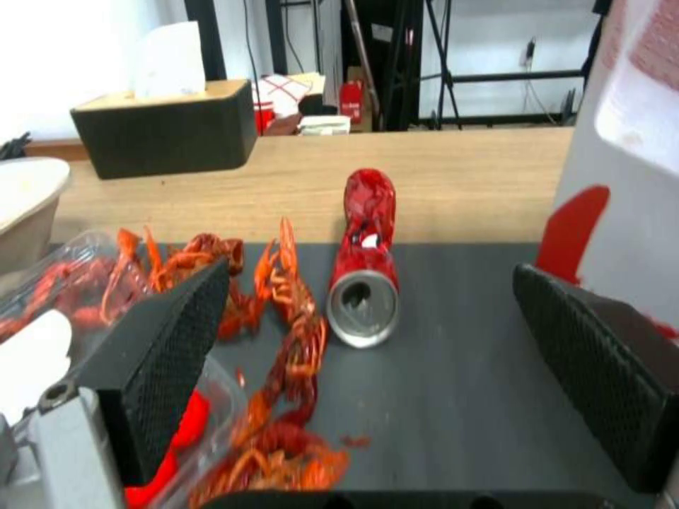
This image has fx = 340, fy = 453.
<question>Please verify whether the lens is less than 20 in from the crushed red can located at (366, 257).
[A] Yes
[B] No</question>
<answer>A</answer>
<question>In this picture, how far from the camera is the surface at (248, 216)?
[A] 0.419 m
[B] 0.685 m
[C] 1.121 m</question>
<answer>A</answer>
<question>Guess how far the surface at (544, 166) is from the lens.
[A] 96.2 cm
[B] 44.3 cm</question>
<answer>B</answer>
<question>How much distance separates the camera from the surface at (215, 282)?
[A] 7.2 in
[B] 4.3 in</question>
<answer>B</answer>
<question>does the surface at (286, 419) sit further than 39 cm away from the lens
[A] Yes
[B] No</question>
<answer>B</answer>
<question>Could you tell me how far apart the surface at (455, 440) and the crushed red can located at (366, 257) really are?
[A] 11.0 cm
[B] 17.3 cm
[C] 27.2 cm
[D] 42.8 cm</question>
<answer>A</answer>
